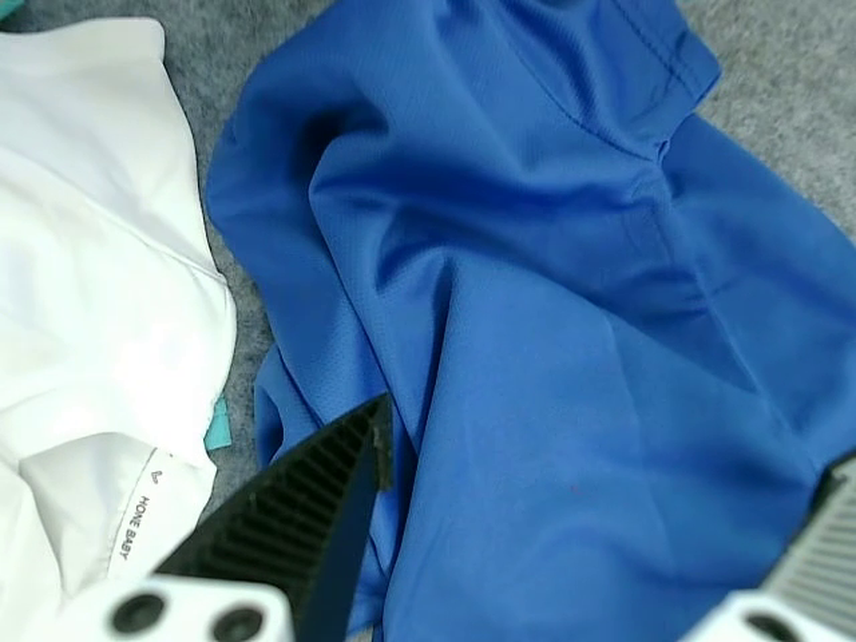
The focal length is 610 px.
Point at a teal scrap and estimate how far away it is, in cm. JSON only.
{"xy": [216, 425], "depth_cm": 23.1}
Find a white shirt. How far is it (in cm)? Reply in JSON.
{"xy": [94, 268], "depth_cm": 20.3}
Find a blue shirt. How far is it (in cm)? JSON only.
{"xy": [562, 308], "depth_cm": 22.3}
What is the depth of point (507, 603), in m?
0.234
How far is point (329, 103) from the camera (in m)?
0.205
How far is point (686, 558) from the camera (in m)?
0.239
